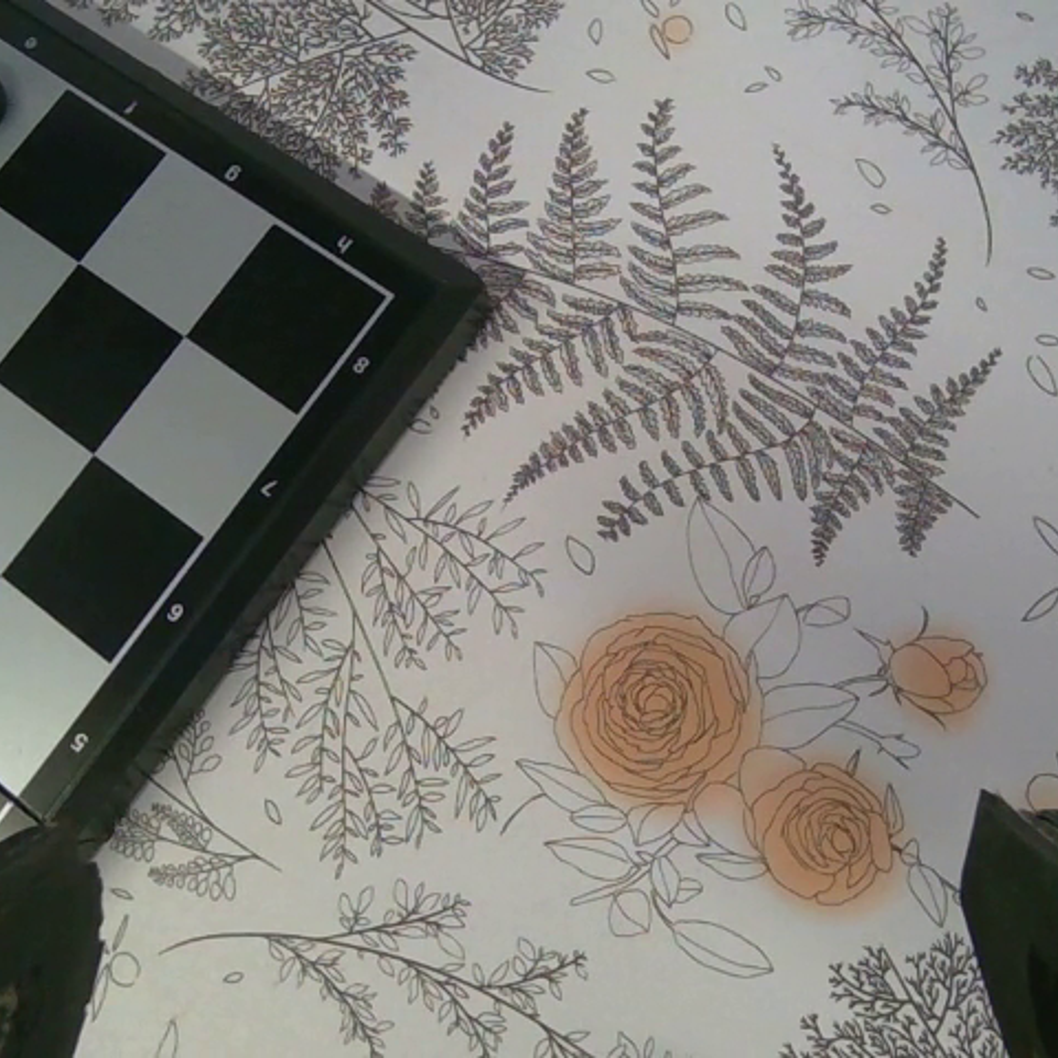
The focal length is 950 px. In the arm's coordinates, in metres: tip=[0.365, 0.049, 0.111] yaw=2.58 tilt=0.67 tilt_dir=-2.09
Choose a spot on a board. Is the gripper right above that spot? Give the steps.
Board: pixel (16, 373)
Where the gripper would land: (573, 815)
Offset right in the image ≈ -0.120 m
Offset up in the image ≈ 0.092 m
Image right, in the arm's axes = (cos(yaw), sin(yaw)) = (cos(2.58), sin(2.58)) = (-0.846, 0.533)
Image up, in the arm's axes = (-sin(yaw), cos(yaw)) = (-0.533, -0.846)
Move = offset right · image right + offset up · image up = -0.120 · (-0.846, 0.533) + 0.092 · (-0.533, -0.846) = (0.052, -0.142) m
Goal = tip + move = (0.365, 0.049) + (0.052, -0.142) = (0.417, -0.093) m
Length of the move = √(0.052² + (-0.142)²) = 0.151 m
Lined up (within 0.02 m)? 0.151 ≥ 0.02, so no
